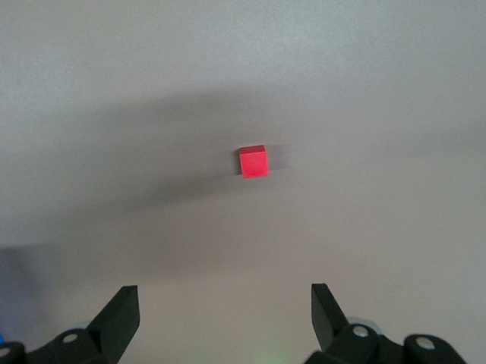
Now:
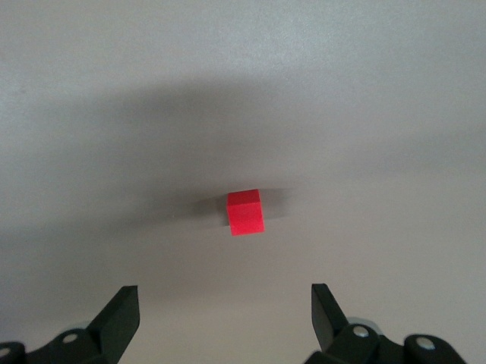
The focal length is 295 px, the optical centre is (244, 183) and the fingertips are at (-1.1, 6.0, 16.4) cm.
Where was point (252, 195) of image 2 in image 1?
[259, 148]
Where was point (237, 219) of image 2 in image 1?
[247, 164]
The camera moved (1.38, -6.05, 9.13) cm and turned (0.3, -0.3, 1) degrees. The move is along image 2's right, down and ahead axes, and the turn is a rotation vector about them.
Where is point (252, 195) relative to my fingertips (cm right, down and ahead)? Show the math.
Same point in image 1: (259, 148)
Lens distortion: small
Corrected for the turn = (259, 148) rotated by (-0.3, 0.3, -1) degrees = (260, 149)
Parallax in y = 149 - 195 = -46 px
Pixels from centre = 149 - 183 = -34 px
Depth = (focal length * move down - pixels from centre * move ahead) / parallax = (295 * (-6.05) - (-34) * 9.13) / (-46) = (-1784.75 - (-310.42)) / (-46) = -1474.33 / (-46) = 32.1 cm
Right of the camera = (x - centre x) * depth / focal length = (252 - 244) * 32.1 / 295 = 0.9 cm
Down from the camera = (y - centre y) * depth / focal length = (195 - 183) * 32.1 / 295 = 1.3 cm
From the fingertips = (right, down, depth) - fingertips = (0.9, 1.3, 32.1) - (-1.1, 6.0, 16.4) = (2.0, -4.7, 15.7) cm
Between the fingers? no
